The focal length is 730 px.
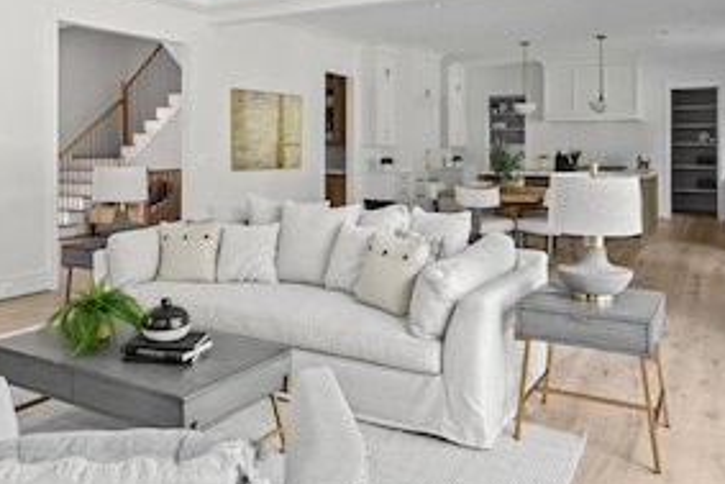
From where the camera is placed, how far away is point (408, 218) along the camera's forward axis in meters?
4.05

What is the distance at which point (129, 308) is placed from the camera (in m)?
2.86

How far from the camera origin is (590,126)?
1206cm

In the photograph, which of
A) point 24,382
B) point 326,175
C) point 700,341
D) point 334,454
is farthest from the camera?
point 326,175

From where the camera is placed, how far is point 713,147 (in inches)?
463

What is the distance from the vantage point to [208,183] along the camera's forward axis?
7.33m

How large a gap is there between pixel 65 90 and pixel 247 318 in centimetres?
689

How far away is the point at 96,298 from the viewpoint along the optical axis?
285 centimetres

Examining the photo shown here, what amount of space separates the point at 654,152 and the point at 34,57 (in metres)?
9.51

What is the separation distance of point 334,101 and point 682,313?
564 centimetres

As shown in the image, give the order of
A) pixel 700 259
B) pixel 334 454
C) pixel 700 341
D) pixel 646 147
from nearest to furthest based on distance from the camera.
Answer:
pixel 334 454 → pixel 700 341 → pixel 700 259 → pixel 646 147

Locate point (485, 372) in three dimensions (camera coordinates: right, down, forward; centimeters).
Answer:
(47, 50, 305)

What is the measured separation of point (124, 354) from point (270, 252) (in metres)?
1.40

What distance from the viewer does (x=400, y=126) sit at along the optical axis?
405 inches

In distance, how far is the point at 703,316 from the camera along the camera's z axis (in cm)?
542

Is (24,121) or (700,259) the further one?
(700,259)

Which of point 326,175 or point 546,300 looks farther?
point 326,175

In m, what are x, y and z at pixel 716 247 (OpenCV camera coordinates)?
(3.94, -0.01, 8.67)

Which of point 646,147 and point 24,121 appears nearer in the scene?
point 24,121

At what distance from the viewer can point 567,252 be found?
28.7 ft

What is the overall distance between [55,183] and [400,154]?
5.64 m

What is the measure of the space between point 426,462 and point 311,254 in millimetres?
1401

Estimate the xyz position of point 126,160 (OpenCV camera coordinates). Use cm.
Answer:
(-303, -106, 896)
